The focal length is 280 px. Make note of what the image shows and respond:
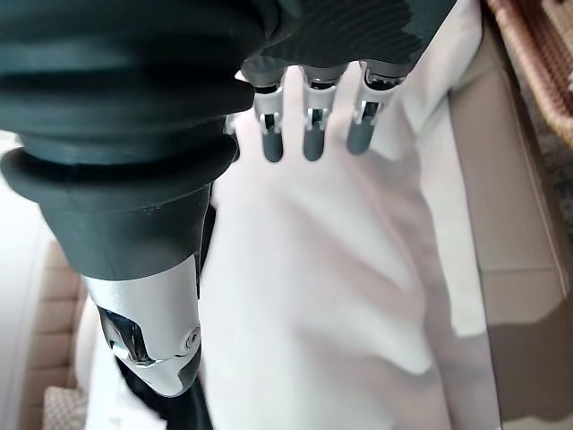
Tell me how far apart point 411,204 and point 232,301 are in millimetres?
221

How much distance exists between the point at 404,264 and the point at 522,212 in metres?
0.117

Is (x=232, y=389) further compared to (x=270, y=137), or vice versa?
(x=232, y=389)

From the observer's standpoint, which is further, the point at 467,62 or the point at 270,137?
the point at 467,62

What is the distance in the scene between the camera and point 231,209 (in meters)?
0.329

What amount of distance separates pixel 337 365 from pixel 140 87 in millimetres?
257

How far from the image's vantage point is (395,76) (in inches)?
4.77

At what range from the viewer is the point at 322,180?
0.292 m

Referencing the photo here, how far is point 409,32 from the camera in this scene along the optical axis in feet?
0.288

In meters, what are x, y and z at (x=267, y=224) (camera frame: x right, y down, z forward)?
(-0.010, -0.004, 0.296)

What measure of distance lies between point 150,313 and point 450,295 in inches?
11.94

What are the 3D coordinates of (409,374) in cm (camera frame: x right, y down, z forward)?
(11.9, 13.1, 25.4)

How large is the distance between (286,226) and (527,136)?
26.5 centimetres

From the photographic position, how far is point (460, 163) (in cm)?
30.9

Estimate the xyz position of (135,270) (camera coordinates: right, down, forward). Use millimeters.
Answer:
(-31, 9, 62)

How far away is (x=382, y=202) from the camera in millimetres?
297

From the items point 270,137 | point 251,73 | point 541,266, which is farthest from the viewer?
point 541,266

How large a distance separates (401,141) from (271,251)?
196 mm

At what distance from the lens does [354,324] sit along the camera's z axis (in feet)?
0.845

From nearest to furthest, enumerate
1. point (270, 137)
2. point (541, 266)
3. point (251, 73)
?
point (251, 73)
point (270, 137)
point (541, 266)

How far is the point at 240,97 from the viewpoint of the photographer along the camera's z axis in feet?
0.203

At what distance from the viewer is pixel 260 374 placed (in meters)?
0.259

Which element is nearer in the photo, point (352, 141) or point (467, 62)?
point (352, 141)
